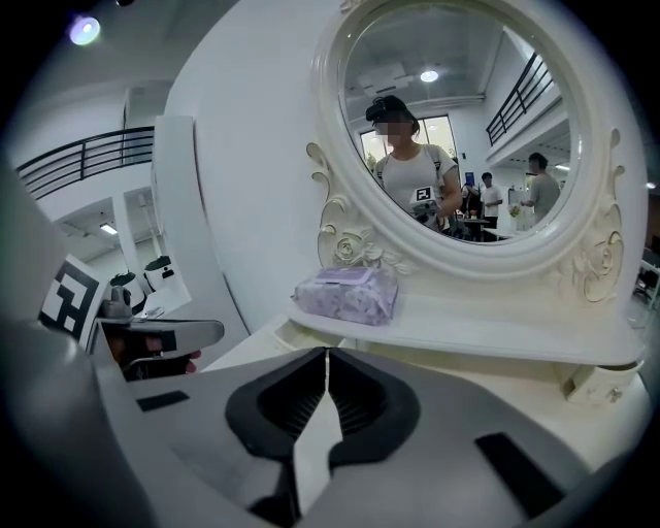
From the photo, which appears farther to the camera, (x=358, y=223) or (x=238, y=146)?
(x=238, y=146)

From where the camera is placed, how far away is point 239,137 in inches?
15.96

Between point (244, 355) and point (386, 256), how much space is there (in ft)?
1.253

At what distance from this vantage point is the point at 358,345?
0.264m

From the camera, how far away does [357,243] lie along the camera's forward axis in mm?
291

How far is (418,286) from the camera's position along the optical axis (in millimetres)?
266

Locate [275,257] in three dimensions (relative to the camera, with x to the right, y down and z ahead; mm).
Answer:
(-186, -45, 521)

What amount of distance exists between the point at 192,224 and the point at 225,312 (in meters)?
0.593

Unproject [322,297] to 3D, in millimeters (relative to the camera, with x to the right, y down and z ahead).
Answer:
(-12, 44, 249)

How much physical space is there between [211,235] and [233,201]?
41.4 cm

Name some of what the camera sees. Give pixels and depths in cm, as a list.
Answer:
- purple wipes pack (345,295): 22.4 cm

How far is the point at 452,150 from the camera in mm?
173

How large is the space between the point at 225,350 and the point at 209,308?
1.074 ft

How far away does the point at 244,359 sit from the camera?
0.996 feet

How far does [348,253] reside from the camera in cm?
29.7

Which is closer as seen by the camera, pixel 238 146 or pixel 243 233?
pixel 238 146

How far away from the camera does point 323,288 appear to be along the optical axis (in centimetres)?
24.5

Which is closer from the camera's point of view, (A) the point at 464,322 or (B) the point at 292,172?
(A) the point at 464,322
